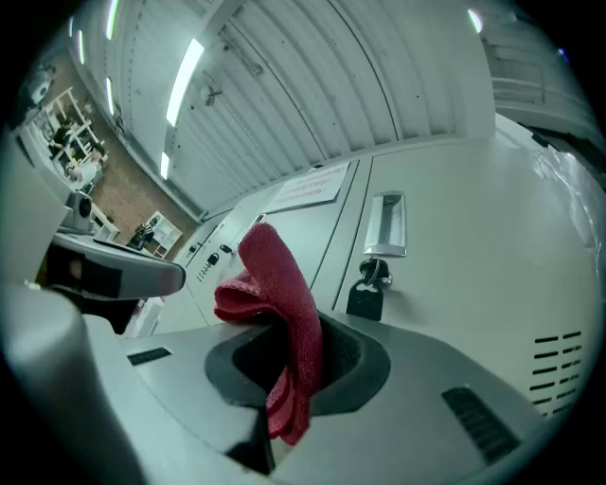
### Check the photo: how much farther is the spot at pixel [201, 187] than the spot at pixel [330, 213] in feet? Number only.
9.2

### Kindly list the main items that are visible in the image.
Red cloth, gripper, metal cabinets, door handle, keys, paper sign, ceiling lights

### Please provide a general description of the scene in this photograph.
A wide-angle view from a robot's gripper shows a folded red cloth at the gripper's opening, in front of pale metal cabinets. A key hangs from the lock of the nearest cabinet door. Behind are a ribbed white ceiling with bright strip lights and, to the left, a room with a brown floor and white furniture.

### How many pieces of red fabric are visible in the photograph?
There is one piece of red fabric visible.

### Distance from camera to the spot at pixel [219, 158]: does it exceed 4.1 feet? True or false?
True.

